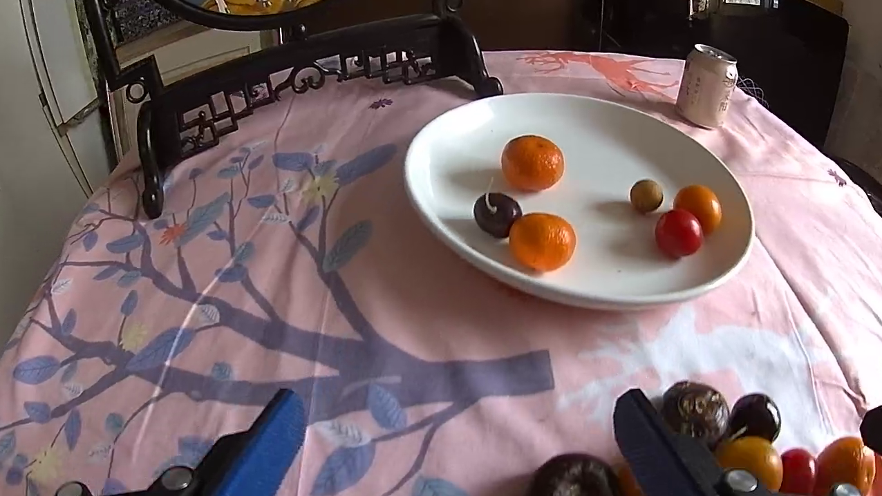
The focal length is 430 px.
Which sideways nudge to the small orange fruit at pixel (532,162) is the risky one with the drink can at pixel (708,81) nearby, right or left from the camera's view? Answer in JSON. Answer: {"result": "right"}
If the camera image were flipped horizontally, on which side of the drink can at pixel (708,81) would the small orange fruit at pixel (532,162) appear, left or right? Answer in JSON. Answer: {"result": "right"}
